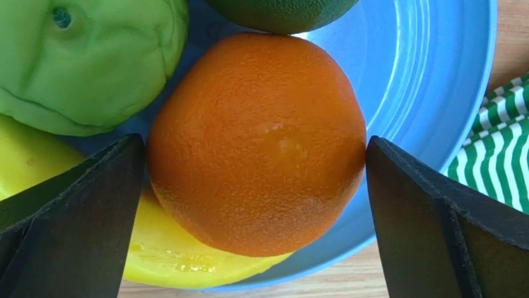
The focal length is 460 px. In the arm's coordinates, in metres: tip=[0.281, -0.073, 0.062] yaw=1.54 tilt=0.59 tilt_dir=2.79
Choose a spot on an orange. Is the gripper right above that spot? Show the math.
Orange: pixel (257, 134)
Where the gripper would land: (254, 149)
Error right in the picture ~ -0.003 m
Error up in the picture ~ 0.016 m
Picture right, in the arm's axes = (cos(yaw), sin(yaw)) = (cos(1.54), sin(1.54)) = (0.031, 1.000)
Picture up, in the arm's axes = (-sin(yaw), cos(yaw)) = (-1.000, 0.031)
Move = error right * picture right + error up * picture up = -0.003 * (0.031, 1.000) + 0.016 * (-1.000, 0.031) = (-0.016, -0.003) m
Goal = tip + move = (0.281, -0.073) + (-0.016, -0.003) = (0.265, -0.076) m
Length of the move = sqrt((-0.016)**2 + (-0.003)**2) = 0.016 m
Lined up (within 0.02 m)? 0.016 < 0.02, so yes
